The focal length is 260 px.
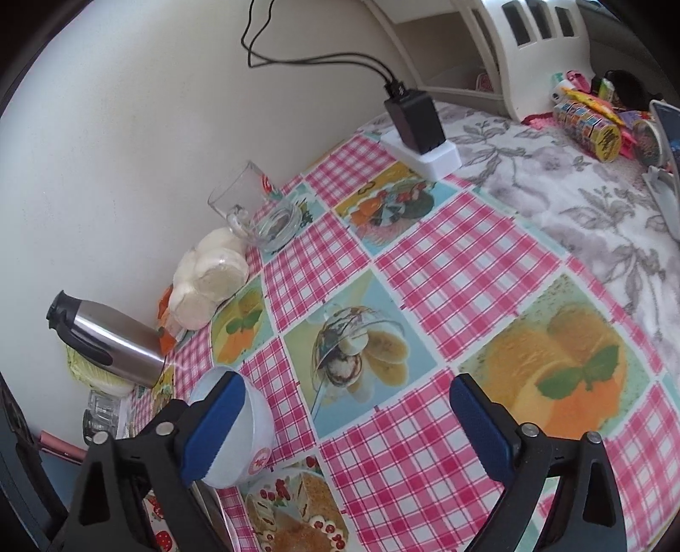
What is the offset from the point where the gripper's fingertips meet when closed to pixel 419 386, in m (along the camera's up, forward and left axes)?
(-0.026, 0.046, -0.052)

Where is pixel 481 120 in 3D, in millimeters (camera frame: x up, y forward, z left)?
(254, 268, -195)

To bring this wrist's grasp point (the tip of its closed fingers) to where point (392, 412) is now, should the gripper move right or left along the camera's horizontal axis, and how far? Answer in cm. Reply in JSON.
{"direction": "right", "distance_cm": 3.3}

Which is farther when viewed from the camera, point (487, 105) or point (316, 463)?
point (487, 105)

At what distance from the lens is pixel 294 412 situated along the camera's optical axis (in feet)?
0.72

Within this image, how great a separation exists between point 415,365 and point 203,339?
1.048 ft

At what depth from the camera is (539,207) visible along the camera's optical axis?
17.8 cm

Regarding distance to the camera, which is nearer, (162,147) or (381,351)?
(381,351)

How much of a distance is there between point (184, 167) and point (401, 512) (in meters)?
0.58

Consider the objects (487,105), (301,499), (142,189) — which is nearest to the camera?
(301,499)

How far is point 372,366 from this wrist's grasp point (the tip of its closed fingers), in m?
0.08

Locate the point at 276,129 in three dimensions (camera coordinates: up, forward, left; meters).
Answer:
(0.323, 0.408, 0.131)

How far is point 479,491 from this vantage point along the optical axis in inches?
4.60

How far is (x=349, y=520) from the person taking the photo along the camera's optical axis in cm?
14.6

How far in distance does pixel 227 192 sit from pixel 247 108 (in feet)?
0.79

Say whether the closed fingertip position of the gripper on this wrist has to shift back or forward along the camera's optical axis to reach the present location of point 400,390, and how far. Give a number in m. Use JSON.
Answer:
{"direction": "forward", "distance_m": 0.052}

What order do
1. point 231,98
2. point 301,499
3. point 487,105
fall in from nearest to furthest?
point 301,499
point 487,105
point 231,98

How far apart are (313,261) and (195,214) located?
0.34 metres

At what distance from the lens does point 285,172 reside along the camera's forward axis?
47.5cm

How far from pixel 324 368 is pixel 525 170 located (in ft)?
0.94

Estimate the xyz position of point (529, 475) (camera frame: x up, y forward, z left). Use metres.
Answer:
(-0.046, 0.043, -0.048)

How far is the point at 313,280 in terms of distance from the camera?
11.03 inches

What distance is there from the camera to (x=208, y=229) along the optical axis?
1.596 feet

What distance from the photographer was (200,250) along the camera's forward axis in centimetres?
34.1

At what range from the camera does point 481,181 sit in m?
0.23

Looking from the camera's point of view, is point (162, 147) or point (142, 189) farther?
point (142, 189)

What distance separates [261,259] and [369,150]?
237mm
